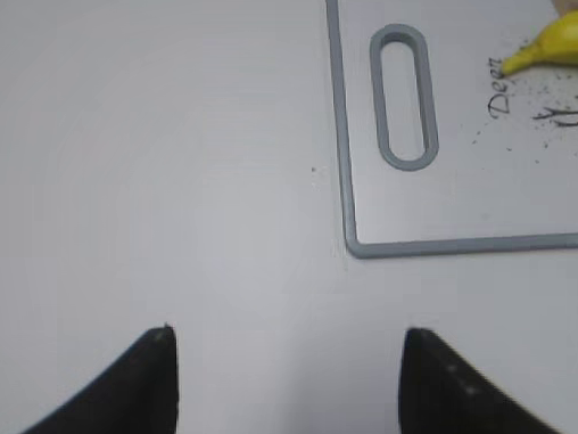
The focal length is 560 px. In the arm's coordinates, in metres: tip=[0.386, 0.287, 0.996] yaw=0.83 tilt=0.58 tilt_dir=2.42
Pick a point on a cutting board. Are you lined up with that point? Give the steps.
Cutting board: pixel (457, 210)
Where the gripper would land: (286, 356)
Error right in the picture ≈ 0.111 m
Error up in the picture ≈ 0.095 m
Picture right, in the arm's axes = (cos(yaw), sin(yaw)) = (cos(0.83), sin(0.83)) = (0.675, 0.738)
Picture up, in the arm's axes = (-sin(yaw), cos(yaw)) = (-0.738, 0.675)
Move = error right × picture right + error up × picture up = 0.111 × (0.675, 0.738) + 0.095 × (-0.738, 0.675) = (0.005, 0.146) m
New position = tip + move = (0.386, 0.287) + (0.005, 0.146) = (0.391, 0.433) m
Distance to move = √(0.005² + 0.146²) = 0.146 m
Lined up (within 0.02 m)? 0.146 ≥ 0.02, so no
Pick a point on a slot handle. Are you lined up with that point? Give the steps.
Slot handle: pixel (403, 96)
Where the gripper would land: (286, 356)
Error right in the picture ≈ 0.080 m
Error up in the picture ≈ 0.178 m
Picture right, in the arm's axes = (cos(yaw), sin(yaw)) = (cos(0.83), sin(0.83)) = (0.675, 0.738)
Picture up, in the arm's axes = (-sin(yaw), cos(yaw)) = (-0.738, 0.675)
Move = error right × picture right + error up × picture up = 0.080 × (0.675, 0.738) + 0.178 × (-0.738, 0.675) = (-0.077, 0.179) m
New position = tip + move = (0.386, 0.287) + (-0.077, 0.179) = (0.309, 0.466) m
Distance to move = √((-0.077)² + 0.179²) = 0.195 m
Lined up (within 0.02 m)? 0.195 ≥ 0.02, so no
